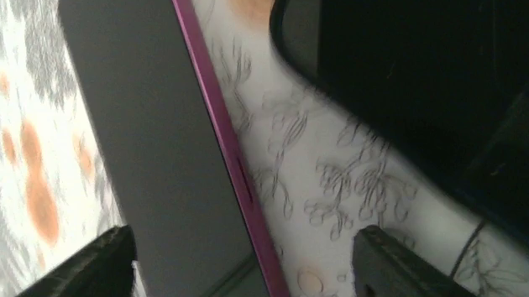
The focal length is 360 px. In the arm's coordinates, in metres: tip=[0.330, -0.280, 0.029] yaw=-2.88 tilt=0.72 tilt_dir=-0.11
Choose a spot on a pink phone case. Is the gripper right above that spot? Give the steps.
Pink phone case: at (246, 193)
Where the gripper would land: (289, 215)
Error right in the image: about -0.012 m
Error up in the image: about 0.006 m
Image right, in the arm's axes = (cos(yaw), sin(yaw)) = (cos(-2.88), sin(-2.88)) = (-0.966, -0.259)
Image up, in the arm's axes = (-sin(yaw), cos(yaw)) = (0.259, -0.966)
Move = error right * image right + error up * image up = -0.012 * (-0.966, -0.259) + 0.006 * (0.259, -0.966) = (0.013, -0.003) m
Target = tip + move = (0.330, -0.280) + (0.013, -0.003) = (0.343, -0.283) m
Distance to move = sqrt(0.013^2 + (-0.003)^2) = 0.013 m
Lined up (within 0.02 m)? 0.013 < 0.02, so yes
